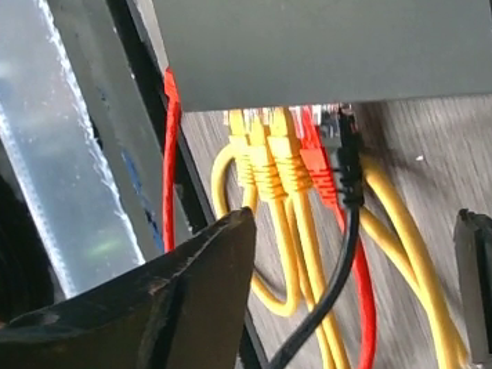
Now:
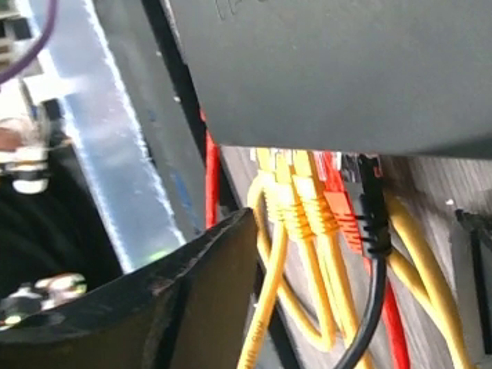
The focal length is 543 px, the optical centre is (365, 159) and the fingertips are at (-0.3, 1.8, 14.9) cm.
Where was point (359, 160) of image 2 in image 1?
[338, 116]
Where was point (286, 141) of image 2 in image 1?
[265, 99]
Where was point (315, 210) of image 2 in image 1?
[289, 169]
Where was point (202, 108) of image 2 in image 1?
[174, 75]
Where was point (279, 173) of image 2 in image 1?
[253, 135]
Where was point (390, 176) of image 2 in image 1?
[362, 137]
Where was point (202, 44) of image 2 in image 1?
[179, 11]
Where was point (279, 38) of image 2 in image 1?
out of view
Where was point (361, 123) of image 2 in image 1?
[347, 74]
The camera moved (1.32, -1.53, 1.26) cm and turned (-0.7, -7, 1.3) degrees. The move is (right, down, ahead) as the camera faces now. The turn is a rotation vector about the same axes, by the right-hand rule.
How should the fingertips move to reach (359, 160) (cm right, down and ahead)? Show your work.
Same point in image 1: (338, 116)
Lens distortion: small
Without the rotation = (338, 116) rotated by (0.7, 7, -1.3) degrees = (403, 109)
Parallax in y = 109 − 160 = -51 px
Pixels from centre = 109 − 159 = -50 px
Depth = (focal length × move down − pixels from centre × move ahead) / parallax = (543 × (-1.53) − (-50) × 1.26) / (-51) = (-830.79 − (-63)) / (-51) = -767.79 / (-51) = 15.1 cm
Right of the camera = (x − centre x) × depth / focal length = (359 − 365) × 15.1 / 543 = -0.2 cm
Down from the camera = (y − centre y) × depth / focal length = (160 − 159) × 15.1 / 543 = 0.0 cm
Offset = (right, down, depth) − fingertips = (-0.2, 0.0, 15.1) − (-0.3, 1.8, 14.9) = (0.1, -1.8, 0.2) cm
Would closing now pinch that exact spot? maybe
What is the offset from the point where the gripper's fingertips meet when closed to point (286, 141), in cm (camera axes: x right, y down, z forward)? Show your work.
Same point in image 1: (265, 99)
Lens distortion: small
Without the rotation = (265, 99) rotated by (0.7, 7, -1.3) degrees = (331, 95)
Parallax in y = 95 − 141 = -46 px
Pixels from centre = 95 − 159 = -64 px
Depth = (focal length × move down − pixels from centre × move ahead) / parallax = (543 × (-1.53) − (-64) × 1.26) / (-46) = (-830.79 − (-80.64)) / (-46) = -750.15 / (-46) = 16.3 cm
Right of the camera = (x − centre x) × depth / focal length = (286 − 365) × 16.3 / 543 = -2.4 cm
Down from the camera = (y − centre y) × depth / focal length = (141 − 159) × 16.3 / 543 = -0.5 cm
Offset = (right, down, depth) − fingertips = (-2.4, -0.5, 16.3) − (-0.3, 1.8, 14.9) = (-2.1, -2.3, 1.4) cm
Would closing now pinch that exact spot? no
